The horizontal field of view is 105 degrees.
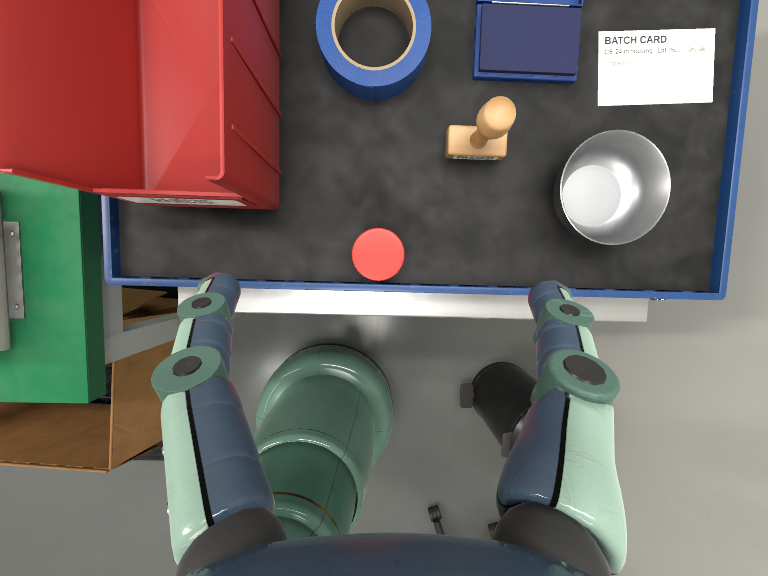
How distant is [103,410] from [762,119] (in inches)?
76.47

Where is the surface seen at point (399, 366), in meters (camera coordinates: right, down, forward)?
(0.061, 0.309, 1.169)

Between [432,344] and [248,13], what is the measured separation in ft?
3.517

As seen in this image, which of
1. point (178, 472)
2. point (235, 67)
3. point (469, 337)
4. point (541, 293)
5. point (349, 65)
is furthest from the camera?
point (469, 337)

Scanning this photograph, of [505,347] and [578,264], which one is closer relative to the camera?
[578,264]

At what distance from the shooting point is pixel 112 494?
1.181 metres

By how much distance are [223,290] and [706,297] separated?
0.475 meters

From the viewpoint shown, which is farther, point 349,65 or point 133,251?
point 133,251

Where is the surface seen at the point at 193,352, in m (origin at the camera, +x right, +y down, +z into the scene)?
(-0.038, 0.013, 0.060)

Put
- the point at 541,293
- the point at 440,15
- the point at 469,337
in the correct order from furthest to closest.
the point at 469,337 > the point at 440,15 > the point at 541,293

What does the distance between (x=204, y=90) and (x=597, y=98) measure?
41.8 cm

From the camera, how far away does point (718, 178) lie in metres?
0.332

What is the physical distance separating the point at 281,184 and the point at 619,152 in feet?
1.172

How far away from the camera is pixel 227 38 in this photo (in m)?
0.200

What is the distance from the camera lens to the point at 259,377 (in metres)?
1.160

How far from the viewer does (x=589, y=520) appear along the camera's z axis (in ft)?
0.119

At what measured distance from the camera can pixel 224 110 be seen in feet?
0.650

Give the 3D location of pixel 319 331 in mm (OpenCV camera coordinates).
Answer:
(-250, 168, 1152)

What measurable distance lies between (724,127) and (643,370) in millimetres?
708

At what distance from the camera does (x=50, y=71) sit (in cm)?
22.5

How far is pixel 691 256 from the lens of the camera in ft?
1.109

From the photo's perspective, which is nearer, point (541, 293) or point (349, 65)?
point (541, 293)

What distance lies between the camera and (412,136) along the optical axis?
1.054 ft
